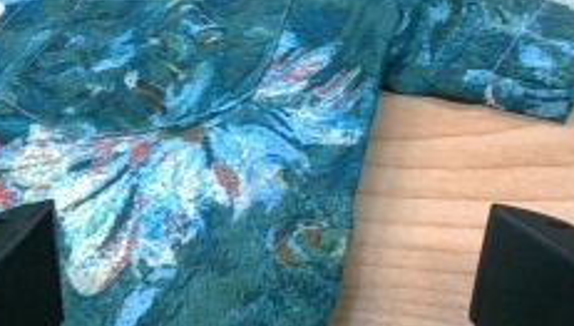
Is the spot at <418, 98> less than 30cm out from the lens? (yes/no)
Yes
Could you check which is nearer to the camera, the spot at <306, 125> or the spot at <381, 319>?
The spot at <381, 319>
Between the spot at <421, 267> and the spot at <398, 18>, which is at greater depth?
The spot at <398, 18>
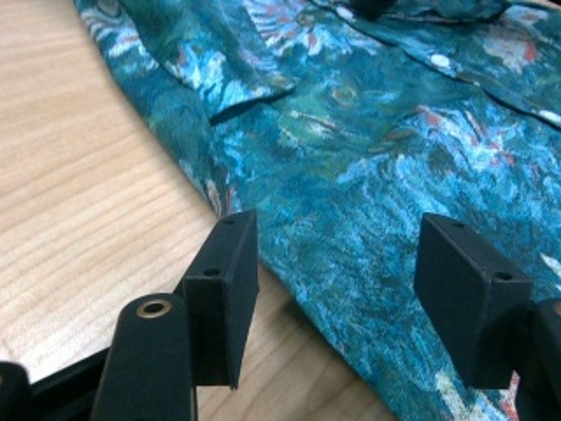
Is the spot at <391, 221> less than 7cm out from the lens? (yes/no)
No
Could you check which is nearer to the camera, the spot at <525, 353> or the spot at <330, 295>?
The spot at <525, 353>
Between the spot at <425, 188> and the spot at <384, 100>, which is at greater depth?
The spot at <384, 100>
